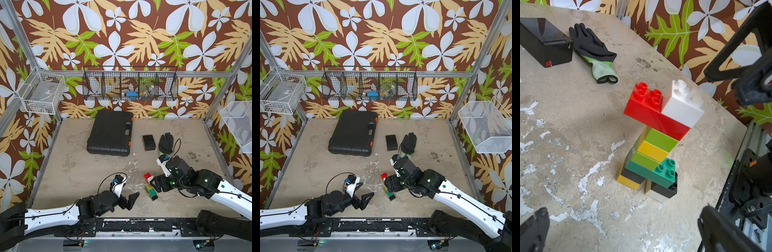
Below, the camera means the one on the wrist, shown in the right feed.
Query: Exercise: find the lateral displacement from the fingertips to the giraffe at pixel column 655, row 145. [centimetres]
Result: right 3.0
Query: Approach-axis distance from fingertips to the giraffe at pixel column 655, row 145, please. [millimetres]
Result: 82
